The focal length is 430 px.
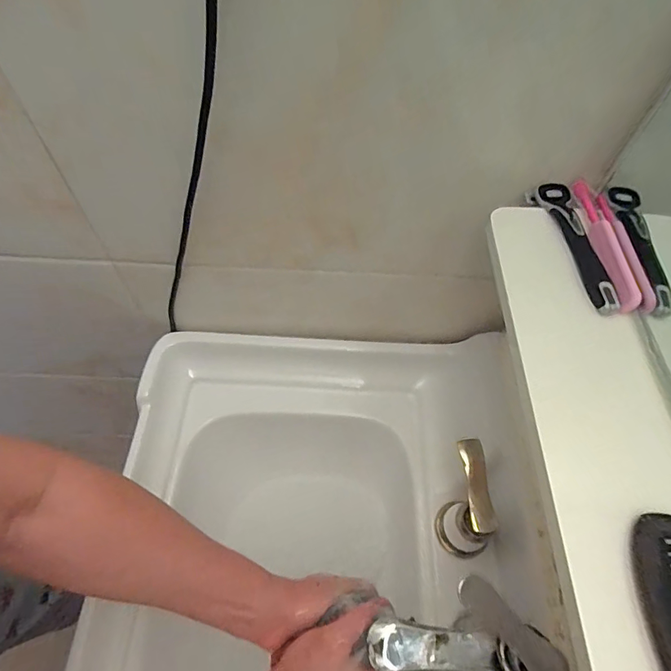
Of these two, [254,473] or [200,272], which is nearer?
[200,272]

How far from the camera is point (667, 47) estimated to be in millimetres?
288

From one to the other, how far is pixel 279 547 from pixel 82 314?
429 mm

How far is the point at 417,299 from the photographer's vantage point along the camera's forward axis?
1.753 feet

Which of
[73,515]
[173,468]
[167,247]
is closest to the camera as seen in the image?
[73,515]

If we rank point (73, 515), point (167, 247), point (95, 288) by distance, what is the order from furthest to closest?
point (95, 288) > point (167, 247) > point (73, 515)

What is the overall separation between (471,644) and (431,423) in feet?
0.889

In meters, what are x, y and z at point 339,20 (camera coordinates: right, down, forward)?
(0.002, -0.201, 0.274)

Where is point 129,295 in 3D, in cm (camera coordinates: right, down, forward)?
(-26.2, -5.0, 54.5)

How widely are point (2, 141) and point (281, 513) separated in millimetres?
533

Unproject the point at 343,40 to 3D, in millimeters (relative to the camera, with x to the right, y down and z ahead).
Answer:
(5, -197, 287)

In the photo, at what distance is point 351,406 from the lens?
59.9 cm

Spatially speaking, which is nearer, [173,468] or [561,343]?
[561,343]

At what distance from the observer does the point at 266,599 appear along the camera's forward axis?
1.239 ft

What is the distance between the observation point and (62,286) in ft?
1.772

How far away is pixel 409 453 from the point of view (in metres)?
0.575

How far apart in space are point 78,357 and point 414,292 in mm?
544

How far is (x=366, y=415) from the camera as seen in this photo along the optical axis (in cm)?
59.4

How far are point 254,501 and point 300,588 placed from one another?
231 mm

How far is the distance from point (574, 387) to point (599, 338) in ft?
0.158

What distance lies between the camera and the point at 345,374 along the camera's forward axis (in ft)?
1.986

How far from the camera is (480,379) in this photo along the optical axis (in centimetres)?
56.1

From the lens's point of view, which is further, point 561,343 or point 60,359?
point 60,359
